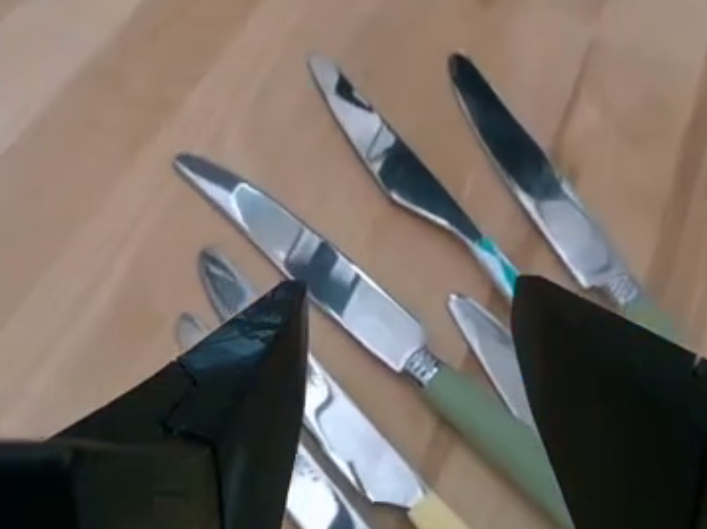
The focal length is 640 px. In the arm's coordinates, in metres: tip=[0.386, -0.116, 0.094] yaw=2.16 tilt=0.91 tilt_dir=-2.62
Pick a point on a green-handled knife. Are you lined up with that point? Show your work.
Green-handled knife: at (363, 309)
Spot straight below the gripper: (355, 428)
Offset right in the image ≈ 0.003 m
Offset up in the image ≈ 0.039 m
Image right, in the arm's axes = (cos(yaw), sin(yaw)) = (cos(2.16), sin(2.16)) = (-0.556, 0.831)
Image up, in the arm's axes = (-sin(yaw), cos(yaw)) = (-0.831, -0.556)
Move = offset right × image right + offset up × image up = 0.003 × (-0.556, 0.831) + 0.039 × (-0.831, -0.556) = (-0.034, -0.019) m
Goal = tip + move = (0.386, -0.116) + (-0.034, -0.019) = (0.352, -0.135) m
Length of the move = √((-0.034)² + (-0.019)²) = 0.039 m
Lined up (within 0.02 m)? 0.039 ≥ 0.02, so no
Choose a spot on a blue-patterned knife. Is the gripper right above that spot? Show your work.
Blue-patterned knife: at (406, 176)
Spot straight below the gripper: (355, 428)
Offset right in the image ≈ 0.019 m
Offset up in the image ≈ 0.092 m
Image right, in the arm's axes = (cos(yaw), sin(yaw)) = (cos(2.16), sin(2.16)) = (-0.556, 0.831)
Image up, in the arm's axes = (-sin(yaw), cos(yaw)) = (-0.831, -0.556)
Move = offset right × image right + offset up × image up = 0.019 × (-0.556, 0.831) + 0.092 × (-0.831, -0.556) = (-0.087, -0.035) m
Goal = tip + move = (0.386, -0.116) + (-0.087, -0.035) = (0.299, -0.151) m
Length of the move = √((-0.087)² + (-0.035)²) = 0.094 m
Lined up (within 0.02 m)? 0.094 ≥ 0.02, so no
